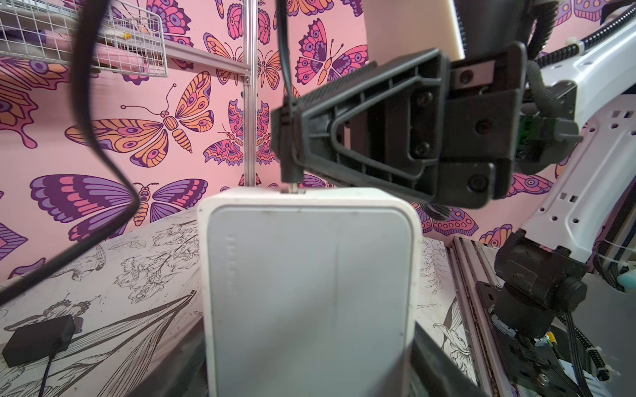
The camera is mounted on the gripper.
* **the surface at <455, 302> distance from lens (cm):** 41.6
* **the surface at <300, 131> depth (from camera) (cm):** 7.0
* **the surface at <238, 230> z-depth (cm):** 7.0
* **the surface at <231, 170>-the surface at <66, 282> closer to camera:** surface at <66, 282>
